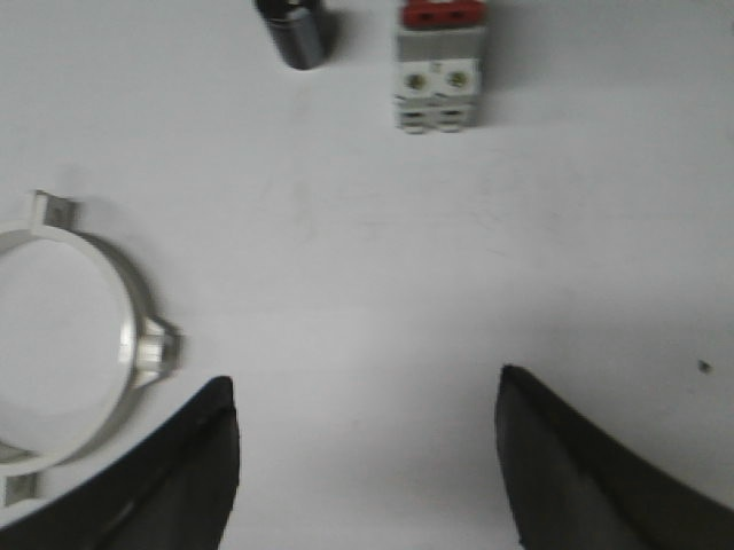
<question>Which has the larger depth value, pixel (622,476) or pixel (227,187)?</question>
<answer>pixel (227,187)</answer>
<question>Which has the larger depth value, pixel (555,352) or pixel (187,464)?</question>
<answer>pixel (555,352)</answer>
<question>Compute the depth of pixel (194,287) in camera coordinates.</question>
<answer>~0.29 m</answer>
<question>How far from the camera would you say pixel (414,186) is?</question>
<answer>~0.28 m</answer>
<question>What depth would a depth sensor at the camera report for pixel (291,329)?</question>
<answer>~0.28 m</answer>
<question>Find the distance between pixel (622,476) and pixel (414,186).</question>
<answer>~0.22 m</answer>
